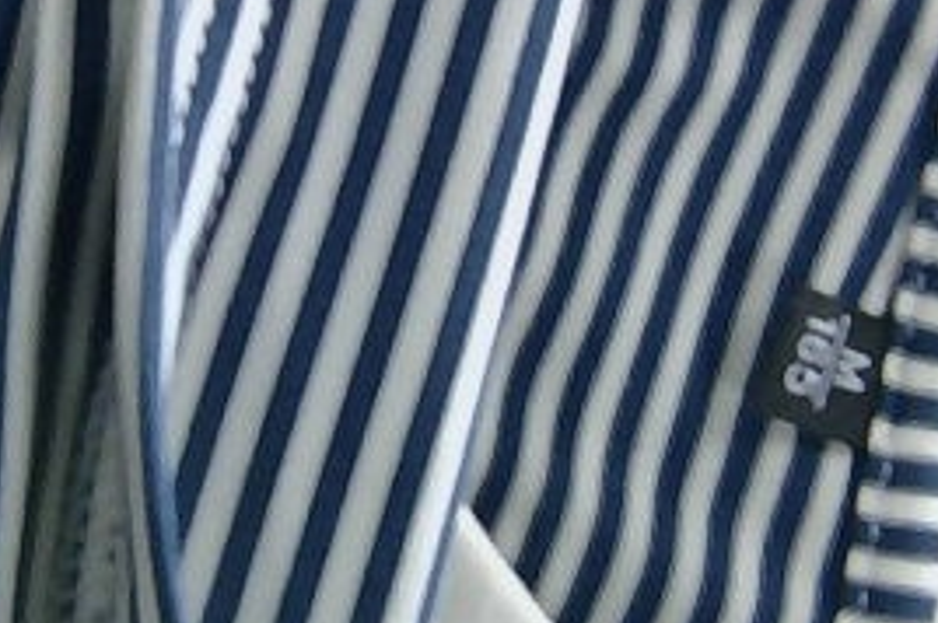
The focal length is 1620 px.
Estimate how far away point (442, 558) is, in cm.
14.6
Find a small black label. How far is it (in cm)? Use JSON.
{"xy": [817, 376], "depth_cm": 16.5}
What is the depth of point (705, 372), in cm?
16.8
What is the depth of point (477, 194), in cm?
14.7
